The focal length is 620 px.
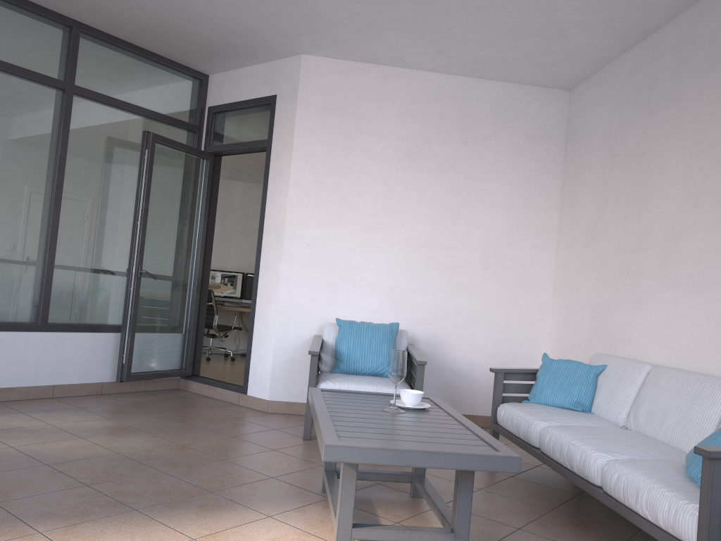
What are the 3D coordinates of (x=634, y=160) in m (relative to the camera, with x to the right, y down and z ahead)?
(1.85, -0.74, 4.21)

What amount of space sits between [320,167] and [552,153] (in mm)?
1972

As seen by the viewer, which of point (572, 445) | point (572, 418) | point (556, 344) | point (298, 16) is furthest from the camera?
point (556, 344)

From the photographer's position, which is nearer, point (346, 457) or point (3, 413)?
point (346, 457)

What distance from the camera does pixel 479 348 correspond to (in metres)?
5.18

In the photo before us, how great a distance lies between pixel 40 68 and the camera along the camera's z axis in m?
4.64

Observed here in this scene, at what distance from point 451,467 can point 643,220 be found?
2587 millimetres

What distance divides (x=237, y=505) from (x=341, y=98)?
338 cm

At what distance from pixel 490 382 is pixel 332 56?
296 centimetres

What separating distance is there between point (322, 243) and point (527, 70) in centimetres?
213

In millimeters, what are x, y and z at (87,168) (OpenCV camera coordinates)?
(-2166, -808, 4957)

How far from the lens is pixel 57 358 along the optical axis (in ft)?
15.7

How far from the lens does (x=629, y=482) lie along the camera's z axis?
2.49 metres

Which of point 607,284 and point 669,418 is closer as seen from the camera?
point 669,418

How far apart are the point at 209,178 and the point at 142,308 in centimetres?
132

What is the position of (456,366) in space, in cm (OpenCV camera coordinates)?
(79, 79, 515)

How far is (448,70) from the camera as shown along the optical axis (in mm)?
5121

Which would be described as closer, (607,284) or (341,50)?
(607,284)

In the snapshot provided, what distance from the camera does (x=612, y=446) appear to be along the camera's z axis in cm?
290

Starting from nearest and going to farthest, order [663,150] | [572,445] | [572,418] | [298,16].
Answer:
1. [572,445]
2. [572,418]
3. [663,150]
4. [298,16]

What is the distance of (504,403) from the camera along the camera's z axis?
4.04 meters

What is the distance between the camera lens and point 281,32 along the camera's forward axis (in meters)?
4.68

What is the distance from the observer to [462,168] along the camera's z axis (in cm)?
521
